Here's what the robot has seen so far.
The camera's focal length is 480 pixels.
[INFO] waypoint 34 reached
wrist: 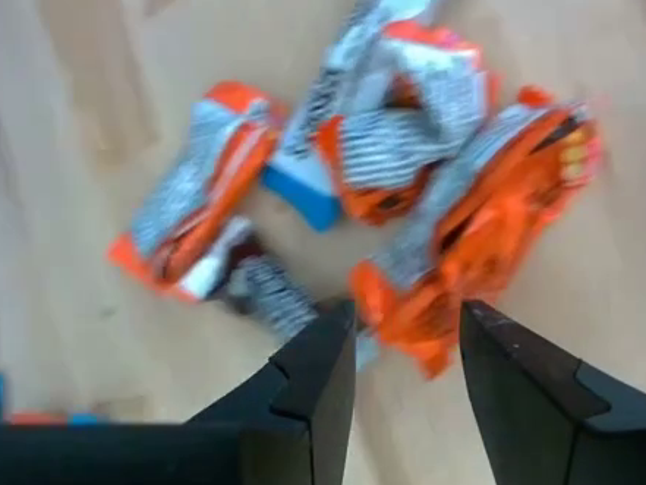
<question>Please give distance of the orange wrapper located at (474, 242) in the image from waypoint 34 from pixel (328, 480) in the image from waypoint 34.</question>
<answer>6.8 cm</answer>
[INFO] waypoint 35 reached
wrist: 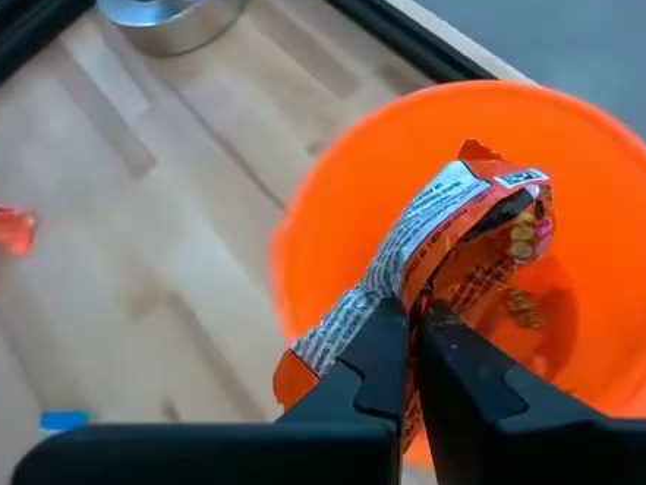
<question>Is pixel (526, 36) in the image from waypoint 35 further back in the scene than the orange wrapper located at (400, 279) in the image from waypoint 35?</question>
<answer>yes</answer>
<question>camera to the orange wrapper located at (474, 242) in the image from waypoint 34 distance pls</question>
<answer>11.8 cm</answer>
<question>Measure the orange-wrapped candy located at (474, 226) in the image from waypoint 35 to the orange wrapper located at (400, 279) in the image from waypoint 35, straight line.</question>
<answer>1.9 cm</answer>
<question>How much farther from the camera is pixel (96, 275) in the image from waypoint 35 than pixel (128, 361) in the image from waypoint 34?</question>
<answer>15.9 cm</answer>
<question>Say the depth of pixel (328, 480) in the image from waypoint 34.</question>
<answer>7.5 cm</answer>
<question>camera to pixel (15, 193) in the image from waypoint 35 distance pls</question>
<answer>42.2 cm</answer>
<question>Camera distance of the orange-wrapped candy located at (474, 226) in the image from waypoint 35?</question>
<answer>9.7 cm</answer>
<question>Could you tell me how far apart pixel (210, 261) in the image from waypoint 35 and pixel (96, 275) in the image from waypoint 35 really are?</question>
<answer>9.3 cm</answer>
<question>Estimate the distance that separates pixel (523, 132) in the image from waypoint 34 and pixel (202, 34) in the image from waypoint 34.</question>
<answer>13.0 cm</answer>
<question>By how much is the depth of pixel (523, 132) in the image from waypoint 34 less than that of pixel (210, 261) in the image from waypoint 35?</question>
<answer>22.7 cm</answer>
